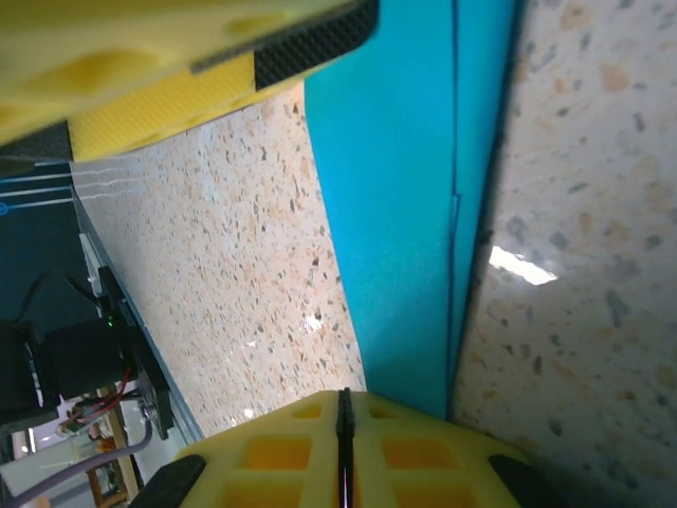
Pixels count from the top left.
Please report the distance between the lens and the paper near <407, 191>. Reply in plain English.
Roughly 0.067 m from the viewpoint.
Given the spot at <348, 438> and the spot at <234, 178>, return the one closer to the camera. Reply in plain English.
Going with the spot at <348, 438>.
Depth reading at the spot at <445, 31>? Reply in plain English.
The camera is 0.055 m from the spot at <445, 31>.
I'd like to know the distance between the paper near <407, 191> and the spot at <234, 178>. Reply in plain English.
~0.076 m
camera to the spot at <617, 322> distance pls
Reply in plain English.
0.049 m or so.
